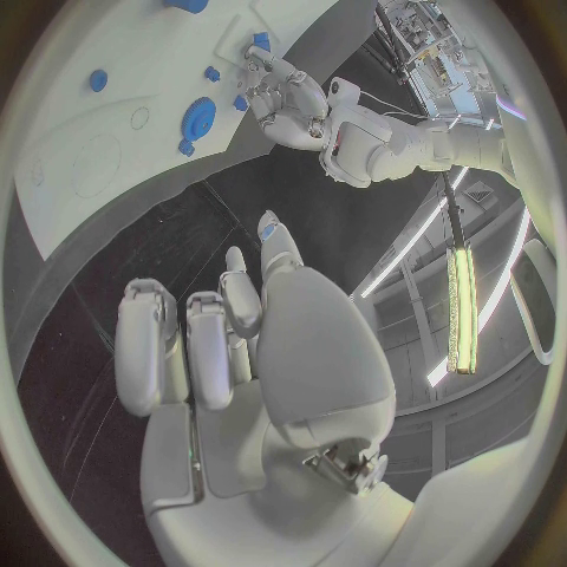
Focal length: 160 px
Ranking the surface at (x=396, y=273) and the surface at (x=145, y=184) by distance from the camera, which comes out farther?
[a] the surface at (x=396, y=273) [b] the surface at (x=145, y=184)
[a] the surface at (x=396, y=273)
What distance is the surface at (x=235, y=116) from the camera at?
[a] 26cm [b] 17cm
[a] 26cm
Find the depth of the surface at (x=411, y=313).
[a] 305cm [b] 428cm [c] 154cm [d] 217cm
[d] 217cm
How far back from the lens is the surface at (x=393, y=273)?
[a] 475cm [b] 252cm [c] 896cm
[b] 252cm
distance the surface at (x=393, y=273) and the surface at (x=411, y=313)
[a] 48cm [b] 68cm [c] 97cm
[b] 68cm
What depth would a depth sensor at the camera report for the surface at (x=297, y=154)?
[a] 10cm [b] 80cm [c] 20cm [d] 40cm
[b] 80cm
camera to the surface at (x=193, y=223) distance pls
[a] 74cm [b] 146cm [c] 288cm [d] 37cm
[a] 74cm
how far the surface at (x=145, y=184) from the surface at (x=297, y=154)
[a] 46cm [b] 83cm [c] 151cm
[b] 83cm
